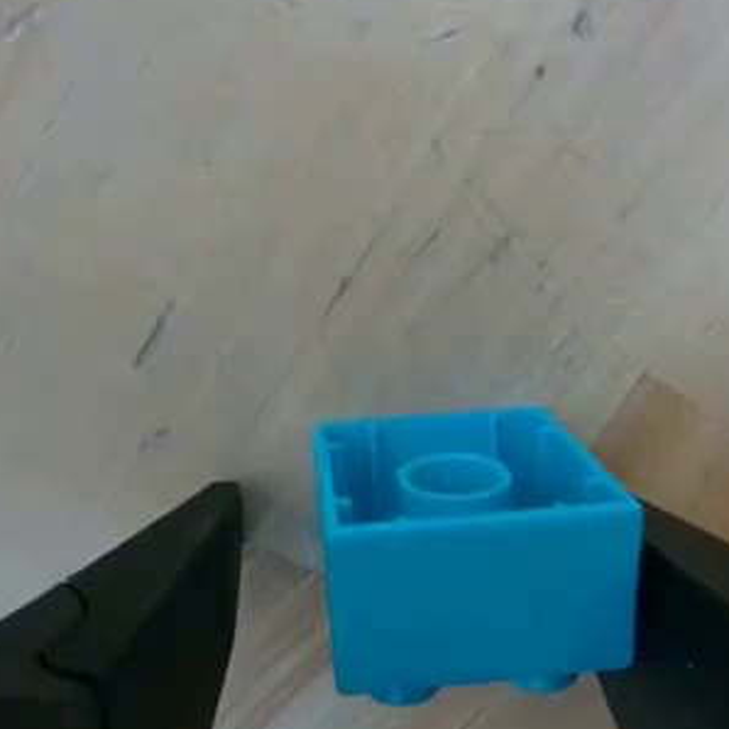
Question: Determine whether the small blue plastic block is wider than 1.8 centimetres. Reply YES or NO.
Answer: YES

